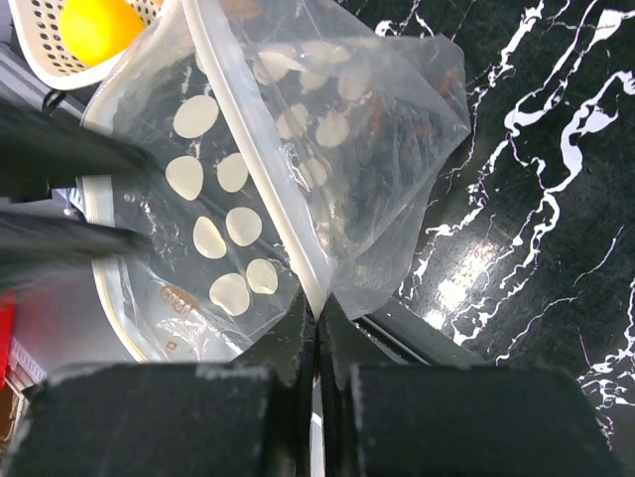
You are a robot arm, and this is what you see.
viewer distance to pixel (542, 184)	29cm
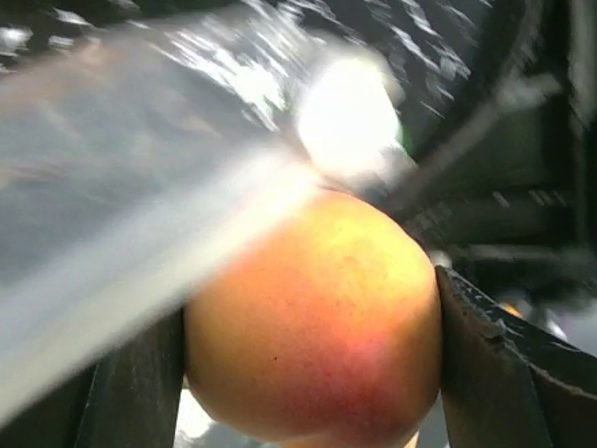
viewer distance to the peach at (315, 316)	11cm
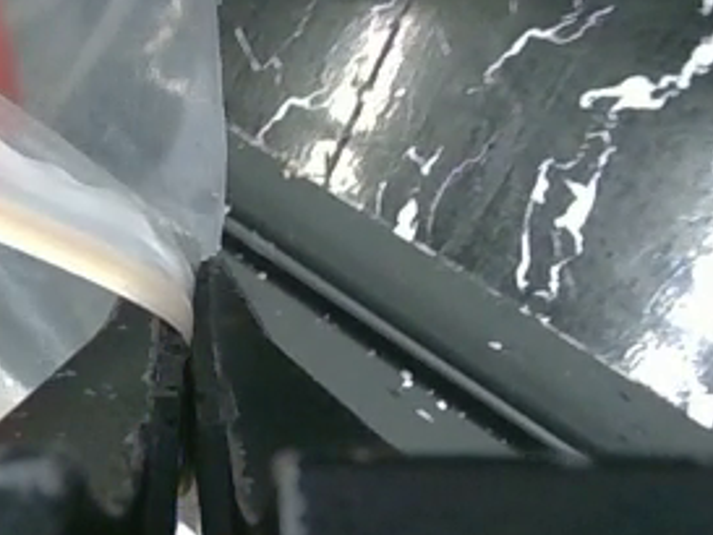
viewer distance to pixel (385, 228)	36cm
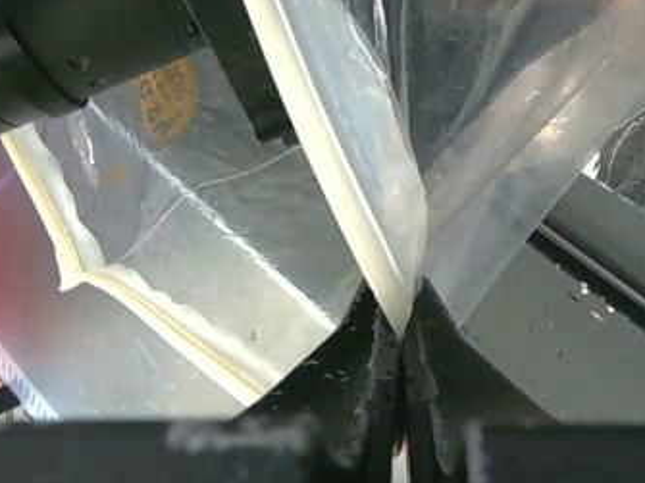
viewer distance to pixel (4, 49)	15cm
